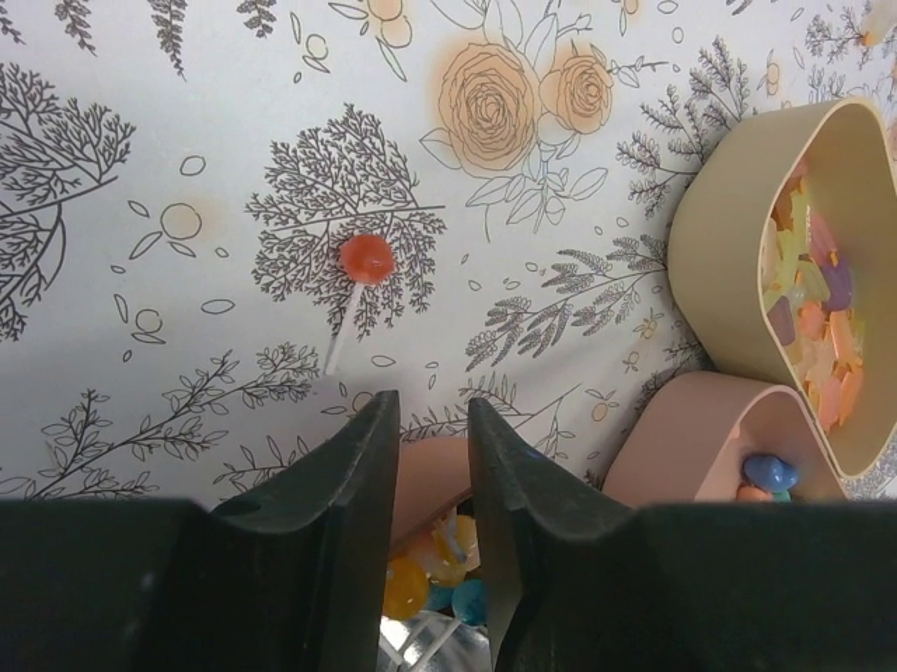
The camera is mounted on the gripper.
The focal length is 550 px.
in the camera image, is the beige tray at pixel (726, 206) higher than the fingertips Yes.
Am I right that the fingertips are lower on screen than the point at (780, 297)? Yes.
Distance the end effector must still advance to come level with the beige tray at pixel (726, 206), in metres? The forward offset of the beige tray at pixel (726, 206) from the gripper's fingertips along the gripper's pointing direction is 0.085 metres.
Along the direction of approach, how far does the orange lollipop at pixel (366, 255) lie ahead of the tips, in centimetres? The remaining forward travel before the fingers are even with the orange lollipop at pixel (366, 255) is 3.3 centimetres.
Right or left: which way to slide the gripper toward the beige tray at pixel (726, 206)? From the hand's current position, the beige tray at pixel (726, 206) is to the right.
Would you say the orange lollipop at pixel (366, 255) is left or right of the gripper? Horizontally, the orange lollipop at pixel (366, 255) is offset from the gripper to the left.
